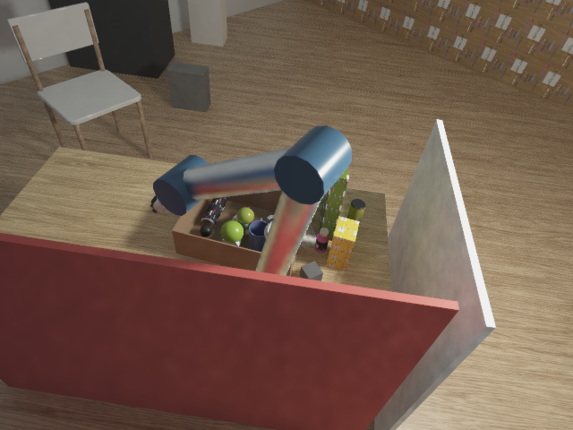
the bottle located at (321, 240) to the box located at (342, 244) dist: 0.11 metres
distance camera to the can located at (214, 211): 1.44 metres
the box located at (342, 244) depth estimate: 1.27 metres
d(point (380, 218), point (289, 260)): 0.75 metres
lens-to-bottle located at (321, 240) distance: 1.37 metres
